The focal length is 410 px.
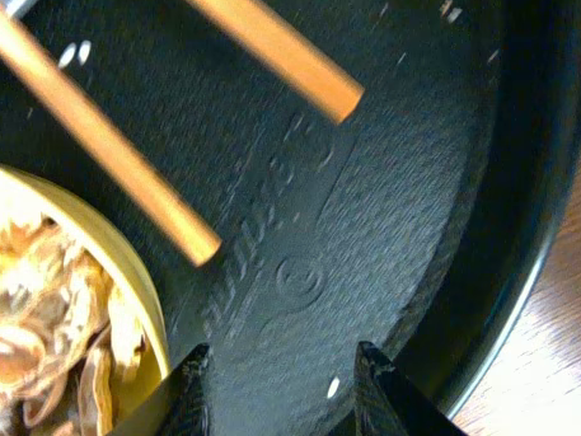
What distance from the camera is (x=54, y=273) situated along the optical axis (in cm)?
10.9

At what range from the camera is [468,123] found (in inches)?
5.08

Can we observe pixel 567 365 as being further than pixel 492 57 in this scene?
Yes

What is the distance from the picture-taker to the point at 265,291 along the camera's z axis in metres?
0.133

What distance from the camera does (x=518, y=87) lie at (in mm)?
123

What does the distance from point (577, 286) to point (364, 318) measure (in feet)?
0.268

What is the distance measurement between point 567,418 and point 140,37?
204mm

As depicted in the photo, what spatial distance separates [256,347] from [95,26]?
10.7cm

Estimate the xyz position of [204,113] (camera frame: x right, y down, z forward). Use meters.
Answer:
(-0.025, -0.030, 0.121)

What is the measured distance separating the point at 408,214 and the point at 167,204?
0.078 metres

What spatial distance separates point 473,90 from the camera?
127mm

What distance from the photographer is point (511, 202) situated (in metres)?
0.126

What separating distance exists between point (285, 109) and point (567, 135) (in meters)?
0.080

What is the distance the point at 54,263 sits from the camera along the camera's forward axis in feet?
0.357

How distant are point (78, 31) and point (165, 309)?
0.085m

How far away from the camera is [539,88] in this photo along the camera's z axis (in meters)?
0.118

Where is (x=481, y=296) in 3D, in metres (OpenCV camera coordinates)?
(0.060, 0.025, 0.129)

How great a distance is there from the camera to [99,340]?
4.50 inches

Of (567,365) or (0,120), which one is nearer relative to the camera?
(0,120)

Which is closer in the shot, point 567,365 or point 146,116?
point 146,116

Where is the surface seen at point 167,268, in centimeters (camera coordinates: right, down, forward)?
(-3.8, 1.6, 12.8)
